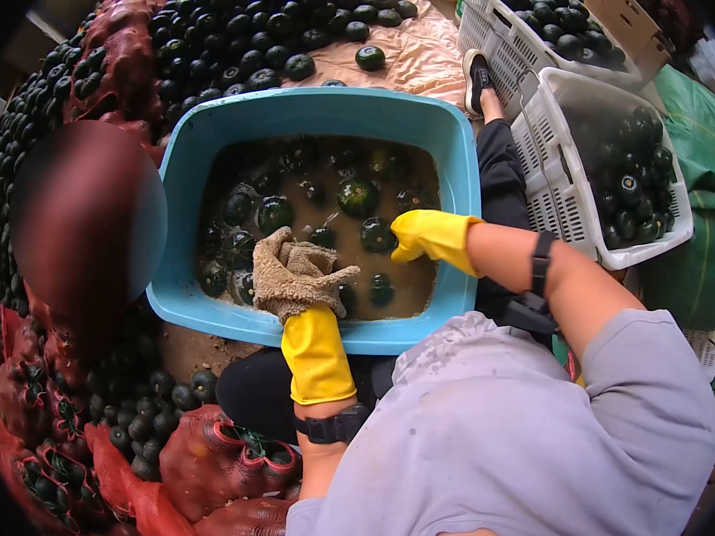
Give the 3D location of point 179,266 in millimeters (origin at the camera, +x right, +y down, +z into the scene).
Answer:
(-378, -2, 497)

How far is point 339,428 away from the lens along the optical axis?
11.98 inches

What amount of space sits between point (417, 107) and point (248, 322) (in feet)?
1.766

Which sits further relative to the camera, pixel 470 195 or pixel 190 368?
pixel 190 368

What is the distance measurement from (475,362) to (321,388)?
0.637 feet

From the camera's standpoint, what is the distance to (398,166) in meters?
0.551

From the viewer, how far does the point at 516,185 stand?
0.498 meters

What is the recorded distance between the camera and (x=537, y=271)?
0.880ft

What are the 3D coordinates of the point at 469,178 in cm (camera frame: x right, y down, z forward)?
(18.5, -14.7, 41.0)

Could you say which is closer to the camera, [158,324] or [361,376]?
[361,376]

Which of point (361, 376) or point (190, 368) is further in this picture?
point (190, 368)

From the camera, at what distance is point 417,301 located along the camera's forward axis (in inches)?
21.68

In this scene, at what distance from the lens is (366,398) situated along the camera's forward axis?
0.372m

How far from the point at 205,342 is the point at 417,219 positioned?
715mm

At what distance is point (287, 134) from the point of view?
546 millimetres

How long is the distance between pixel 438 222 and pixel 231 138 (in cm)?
49.4

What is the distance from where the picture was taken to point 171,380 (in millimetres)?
692

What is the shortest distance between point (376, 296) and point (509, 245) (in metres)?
0.302

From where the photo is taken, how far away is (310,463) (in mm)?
284

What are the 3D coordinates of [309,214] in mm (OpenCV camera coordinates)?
(-101, -111, 563)

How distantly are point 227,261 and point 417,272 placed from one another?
407 millimetres
